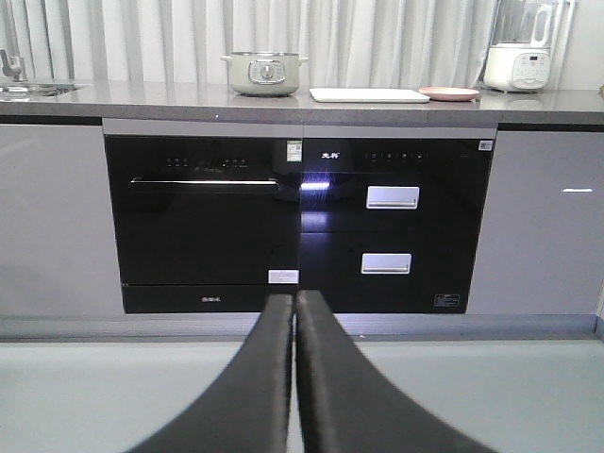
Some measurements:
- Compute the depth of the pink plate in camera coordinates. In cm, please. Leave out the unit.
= 155.1
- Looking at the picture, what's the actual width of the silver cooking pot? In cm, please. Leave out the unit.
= 13.5
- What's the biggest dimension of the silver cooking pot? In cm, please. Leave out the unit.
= 23.5
